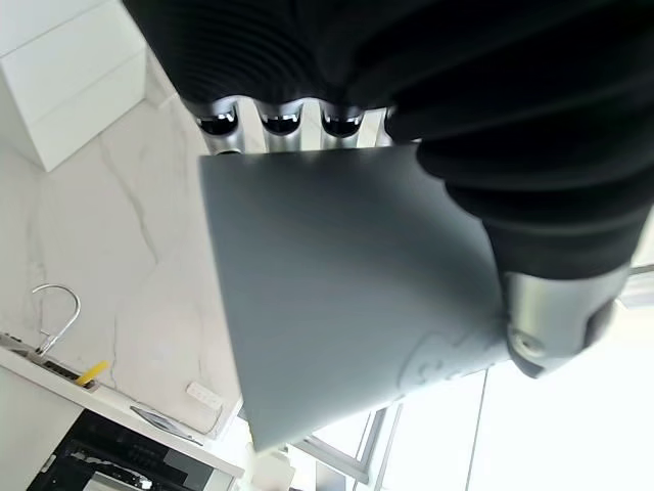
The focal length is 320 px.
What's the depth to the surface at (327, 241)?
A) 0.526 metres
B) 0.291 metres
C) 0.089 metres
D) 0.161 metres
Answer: C)
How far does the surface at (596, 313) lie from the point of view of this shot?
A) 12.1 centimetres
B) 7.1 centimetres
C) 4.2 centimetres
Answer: B)
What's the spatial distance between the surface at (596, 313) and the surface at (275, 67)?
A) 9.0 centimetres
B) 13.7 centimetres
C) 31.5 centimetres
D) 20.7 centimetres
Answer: A)
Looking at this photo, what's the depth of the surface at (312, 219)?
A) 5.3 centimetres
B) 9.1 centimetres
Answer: B)
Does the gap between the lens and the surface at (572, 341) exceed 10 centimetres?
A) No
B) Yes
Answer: A)
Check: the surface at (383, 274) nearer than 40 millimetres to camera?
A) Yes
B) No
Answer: B)
